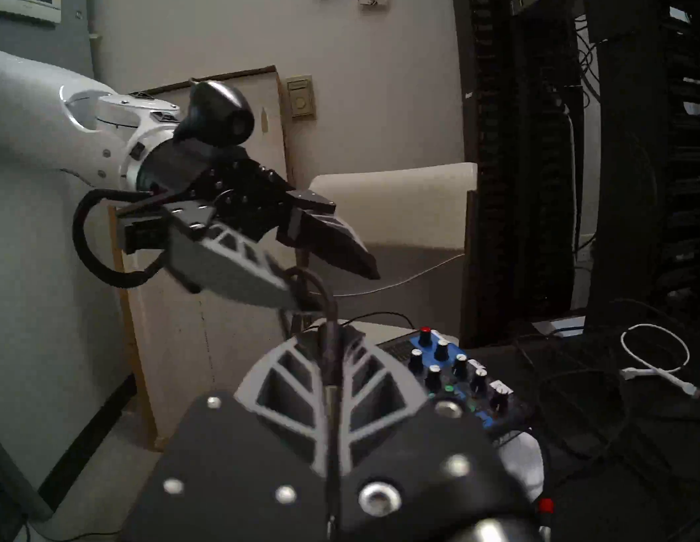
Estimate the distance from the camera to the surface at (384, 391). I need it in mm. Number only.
88

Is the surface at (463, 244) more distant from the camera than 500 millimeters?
Yes.

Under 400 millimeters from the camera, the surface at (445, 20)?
No.

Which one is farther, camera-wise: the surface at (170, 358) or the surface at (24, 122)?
surface at (170, 358)

